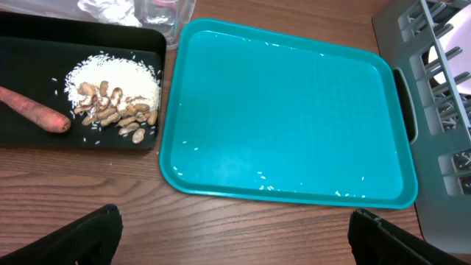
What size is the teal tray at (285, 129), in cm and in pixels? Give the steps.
True span ≈ 41.1 cm
Opposite edges: (169, 101), (407, 137)
Apparent span = sqrt((407 - 169)^2 + (137 - 101)^2) = 241 px
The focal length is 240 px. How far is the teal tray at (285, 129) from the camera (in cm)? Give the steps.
Depth = focal length * true span / apparent span = 240 * 41.1 / 241 = 40.9 cm
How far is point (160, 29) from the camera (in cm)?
39.1
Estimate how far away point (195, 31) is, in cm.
41.7
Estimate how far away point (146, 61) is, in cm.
38.1
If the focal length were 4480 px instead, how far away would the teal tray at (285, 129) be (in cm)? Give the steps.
Depth = focal length * true span / apparent span = 4480 * 41.1 / 241 = 764.0 cm
